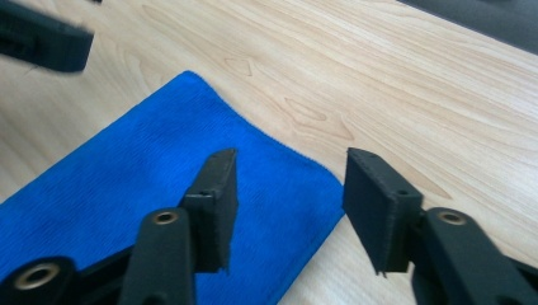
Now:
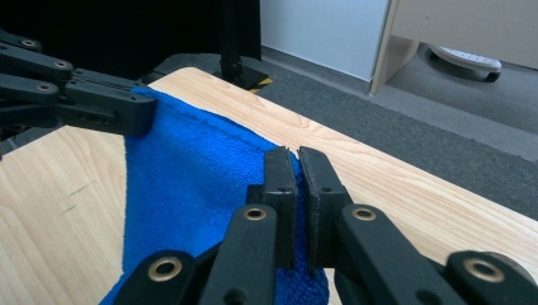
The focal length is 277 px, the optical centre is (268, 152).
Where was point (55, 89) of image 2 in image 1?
out of view
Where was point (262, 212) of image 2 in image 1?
on the gripper
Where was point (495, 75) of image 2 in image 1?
out of view
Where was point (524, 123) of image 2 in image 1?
out of view
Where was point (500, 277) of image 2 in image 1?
on the gripper
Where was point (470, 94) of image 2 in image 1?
[487, 11]
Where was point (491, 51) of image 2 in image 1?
out of view
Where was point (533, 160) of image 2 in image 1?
out of view
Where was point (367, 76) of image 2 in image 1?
out of view
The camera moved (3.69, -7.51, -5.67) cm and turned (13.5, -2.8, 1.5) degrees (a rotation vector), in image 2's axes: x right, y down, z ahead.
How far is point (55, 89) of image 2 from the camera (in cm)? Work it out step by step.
Same point in image 1: out of view, so can't triangulate
Estimated depth: about 12.5 cm
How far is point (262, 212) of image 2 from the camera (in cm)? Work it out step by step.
Same point in image 1: it moves with the camera, so can't triangulate
Estimated depth: about 7.0 cm
